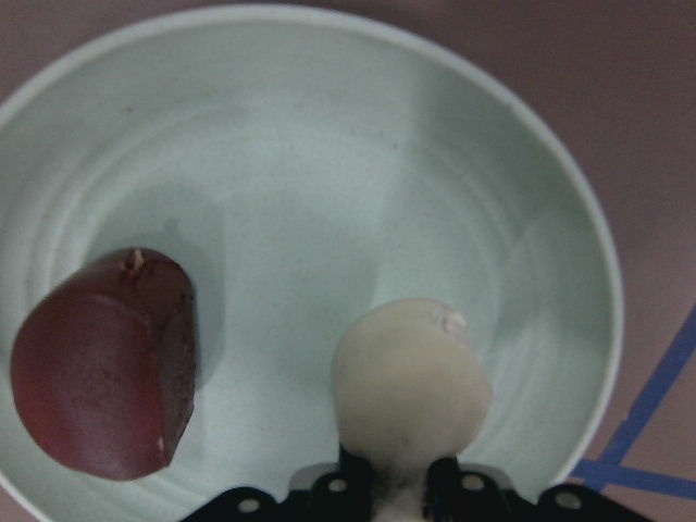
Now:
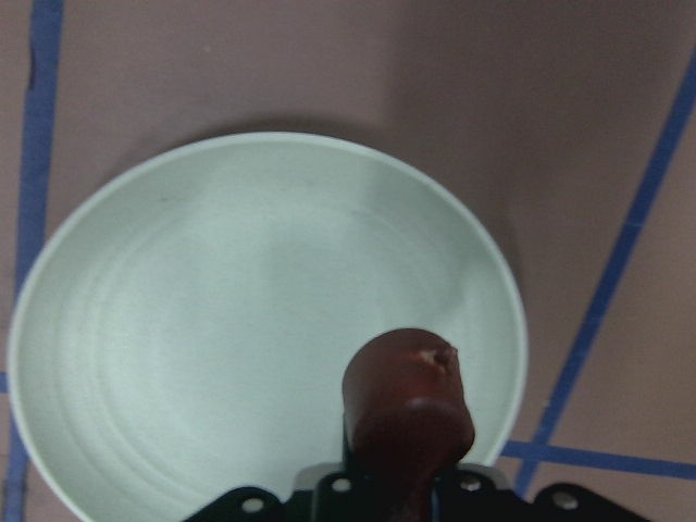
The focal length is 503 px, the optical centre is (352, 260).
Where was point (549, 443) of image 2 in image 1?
[621, 463]
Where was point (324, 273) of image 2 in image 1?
[349, 228]
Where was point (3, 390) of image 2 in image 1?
out of view
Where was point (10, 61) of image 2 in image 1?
out of view
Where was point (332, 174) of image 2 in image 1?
[366, 84]
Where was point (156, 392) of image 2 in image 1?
hidden
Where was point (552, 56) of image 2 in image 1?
out of view
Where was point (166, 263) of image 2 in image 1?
[138, 202]
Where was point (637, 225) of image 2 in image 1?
out of view
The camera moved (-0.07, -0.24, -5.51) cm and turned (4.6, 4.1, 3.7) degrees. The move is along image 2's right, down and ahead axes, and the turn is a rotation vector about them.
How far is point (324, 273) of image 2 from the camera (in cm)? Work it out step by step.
Same point in image 1: (349, 228)
Lens distortion: small
Corrected for the turn = (349, 228) rotated by (-4.6, -4.1, -3.7) degrees = (312, 270)
Disparity in x = 312 − 324 = -12 px
Pixels from centre = 312 − 352 = -40 px
Depth = (focal length × move right − pixels from centre × move ahead) ÷ disparity = (503 × (-0.07) − (-40) × (-5.51)) ÷ (-12) = (-35.21 − 220.4) ÷ (-12) = -255.61 ÷ (-12) = 21.3 cm
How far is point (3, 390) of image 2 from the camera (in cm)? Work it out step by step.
Same point in image 1: out of view, so can't triangulate
Depth ≈ 21.2 cm
